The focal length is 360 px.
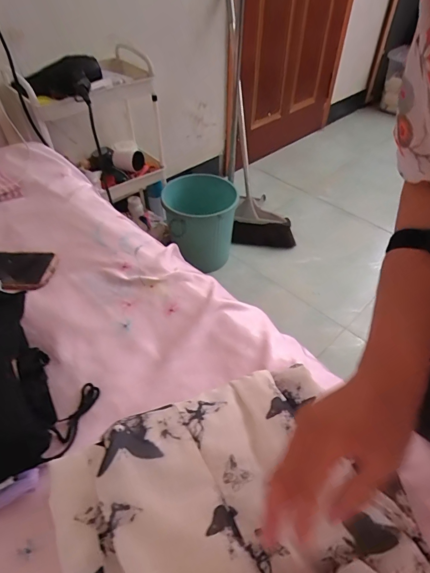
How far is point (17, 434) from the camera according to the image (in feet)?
1.350

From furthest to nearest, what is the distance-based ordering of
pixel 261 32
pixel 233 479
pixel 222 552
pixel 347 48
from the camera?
pixel 347 48, pixel 261 32, pixel 233 479, pixel 222 552

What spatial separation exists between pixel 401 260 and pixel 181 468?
28.4 centimetres

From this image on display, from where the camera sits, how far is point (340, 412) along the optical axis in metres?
0.249

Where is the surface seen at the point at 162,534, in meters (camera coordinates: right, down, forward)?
(-0.046, 0.219, 0.312)

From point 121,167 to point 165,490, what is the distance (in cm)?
124.8

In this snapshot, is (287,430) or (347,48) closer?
(287,430)

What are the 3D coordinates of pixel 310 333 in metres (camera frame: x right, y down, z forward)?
(0.320, 0.157, 1.197)

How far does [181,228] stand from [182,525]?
99.6 cm

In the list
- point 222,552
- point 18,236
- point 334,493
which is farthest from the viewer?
point 18,236

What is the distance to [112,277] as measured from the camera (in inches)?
24.34

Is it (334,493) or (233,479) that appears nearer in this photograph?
(334,493)

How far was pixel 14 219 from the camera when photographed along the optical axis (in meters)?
0.763

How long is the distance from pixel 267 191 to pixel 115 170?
93.0 cm

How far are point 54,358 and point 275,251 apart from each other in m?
1.127

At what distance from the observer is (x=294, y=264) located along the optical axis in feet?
4.899

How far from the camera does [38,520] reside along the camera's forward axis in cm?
37.7

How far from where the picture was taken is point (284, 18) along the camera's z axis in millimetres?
1851

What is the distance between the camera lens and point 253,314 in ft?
1.880

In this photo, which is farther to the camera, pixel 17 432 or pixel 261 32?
pixel 261 32

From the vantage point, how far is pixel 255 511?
33.1 centimetres

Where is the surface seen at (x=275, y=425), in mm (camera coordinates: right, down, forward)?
(65, 151, 385)

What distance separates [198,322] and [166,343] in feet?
0.191
